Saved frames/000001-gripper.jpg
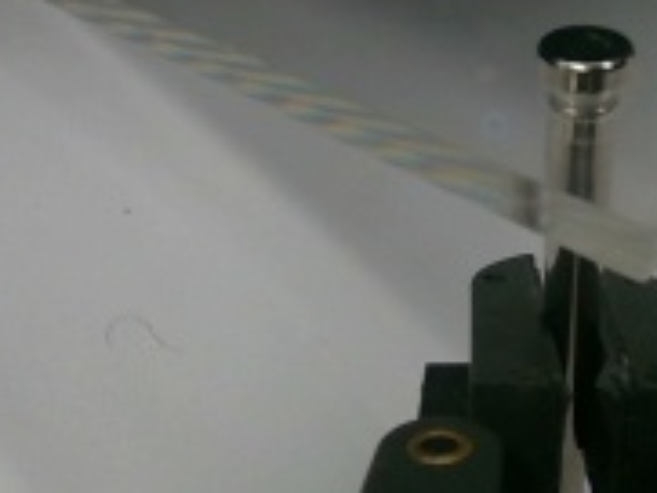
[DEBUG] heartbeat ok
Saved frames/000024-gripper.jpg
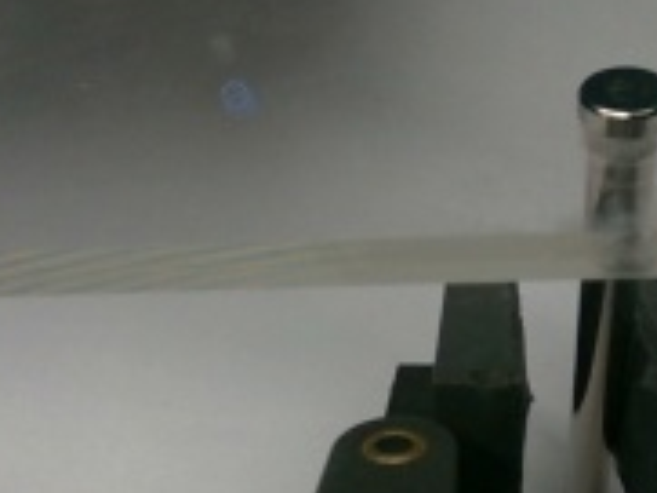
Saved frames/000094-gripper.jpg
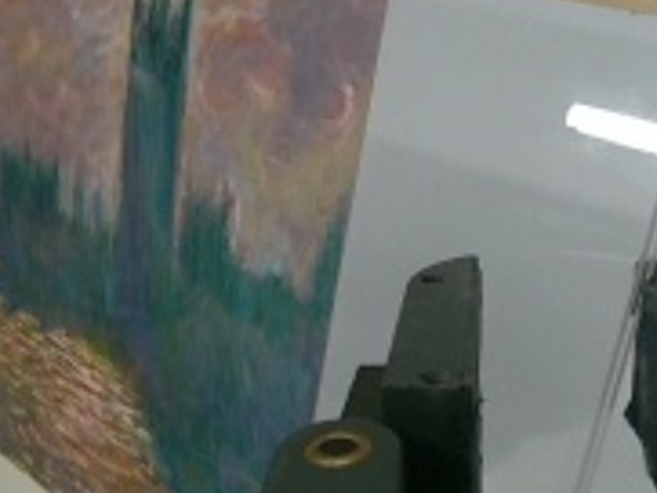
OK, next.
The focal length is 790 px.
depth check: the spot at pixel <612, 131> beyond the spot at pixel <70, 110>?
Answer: nope
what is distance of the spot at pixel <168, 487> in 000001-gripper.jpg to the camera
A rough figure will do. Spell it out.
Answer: fifteen centimetres
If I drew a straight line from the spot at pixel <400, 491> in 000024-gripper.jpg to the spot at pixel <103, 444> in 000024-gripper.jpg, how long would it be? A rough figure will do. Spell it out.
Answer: nine centimetres
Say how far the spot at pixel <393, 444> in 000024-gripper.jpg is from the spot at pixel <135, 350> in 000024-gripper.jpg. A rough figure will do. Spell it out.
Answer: nine centimetres
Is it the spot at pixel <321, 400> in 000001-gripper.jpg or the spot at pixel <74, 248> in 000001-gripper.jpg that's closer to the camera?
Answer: the spot at pixel <321, 400> in 000001-gripper.jpg
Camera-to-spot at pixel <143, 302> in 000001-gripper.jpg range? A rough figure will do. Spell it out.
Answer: eighteen centimetres
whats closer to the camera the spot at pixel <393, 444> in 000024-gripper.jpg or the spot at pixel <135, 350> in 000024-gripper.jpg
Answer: the spot at pixel <393, 444> in 000024-gripper.jpg
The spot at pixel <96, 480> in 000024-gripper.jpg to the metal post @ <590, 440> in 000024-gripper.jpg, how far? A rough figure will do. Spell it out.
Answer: eight centimetres
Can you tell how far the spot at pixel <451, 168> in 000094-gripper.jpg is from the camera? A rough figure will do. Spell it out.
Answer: ten centimetres
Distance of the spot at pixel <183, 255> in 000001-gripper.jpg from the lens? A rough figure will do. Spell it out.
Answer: eighteen centimetres
